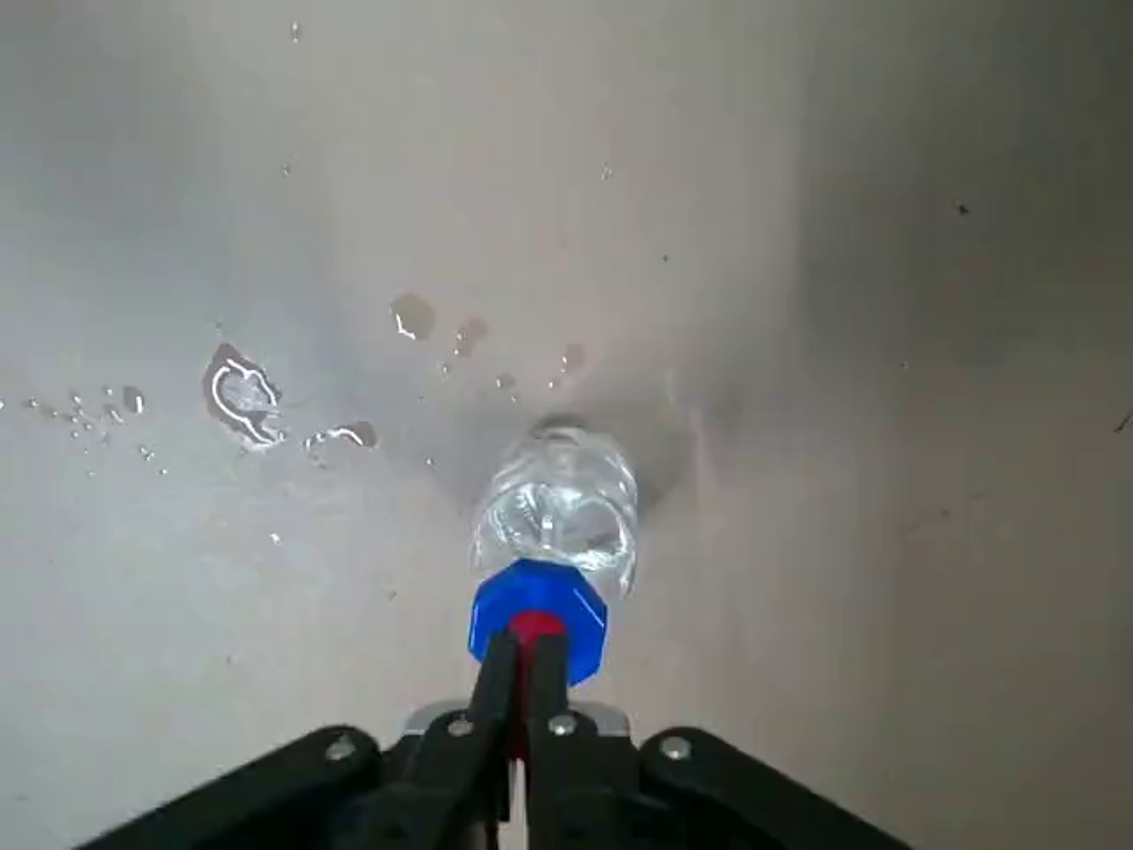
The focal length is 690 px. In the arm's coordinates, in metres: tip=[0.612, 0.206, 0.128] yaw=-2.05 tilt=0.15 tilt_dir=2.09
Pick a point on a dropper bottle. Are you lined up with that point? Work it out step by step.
Dropper bottle: pixel (551, 530)
Spot straight below the gripper: (555, 566)
Error right in the picture ≈ -0.002 m
Error up in the picture ≈ 0.009 m
Picture right, in the arm's axes = (cos(yaw), sin(yaw)) = (cos(-2.05), sin(-2.05)) = (-0.461, -0.887)
Picture up, in the arm's axes = (-sin(yaw), cos(yaw)) = (0.887, -0.461)
Move = error right * picture right + error up * picture up = -0.002 * (-0.461, -0.887) + 0.009 * (0.887, -0.461) = (0.009, -0.002) m
Goal = tip + move = (0.612, 0.206) + (0.009, -0.002) = (0.621, 0.204) m
Length of the move = sqrt(0.009^2 + (-0.002)^2) = 0.009 m
Lined up (within 0.02 m)? 0.009 < 0.02, so yes
